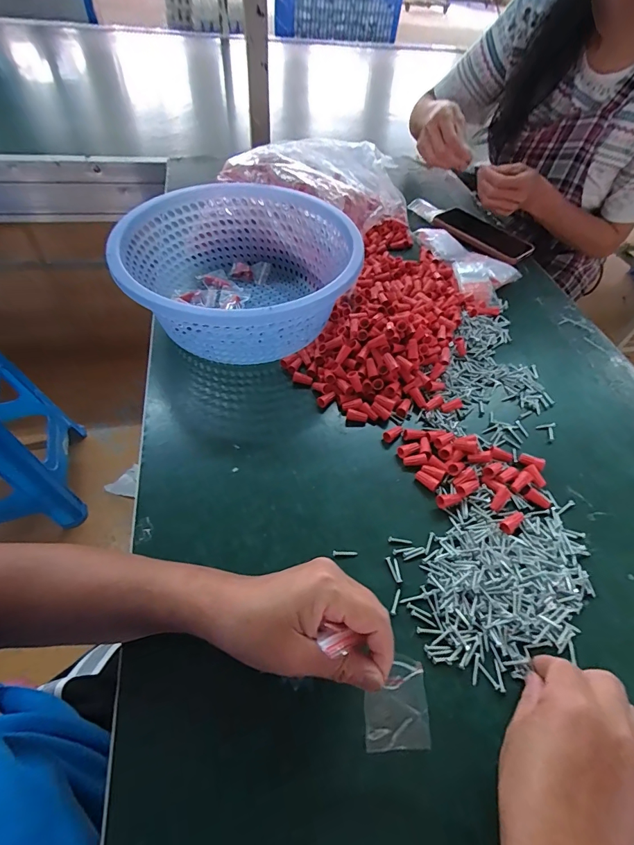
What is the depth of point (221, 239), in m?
0.42
